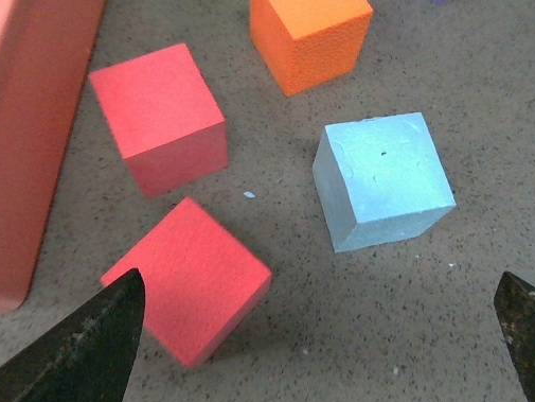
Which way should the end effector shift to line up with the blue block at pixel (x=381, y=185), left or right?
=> Right.
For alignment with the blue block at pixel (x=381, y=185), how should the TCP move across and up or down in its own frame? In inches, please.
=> 1.8 inches right / 1.4 inches down.
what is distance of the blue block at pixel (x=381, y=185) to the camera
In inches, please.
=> About 8.9 inches.
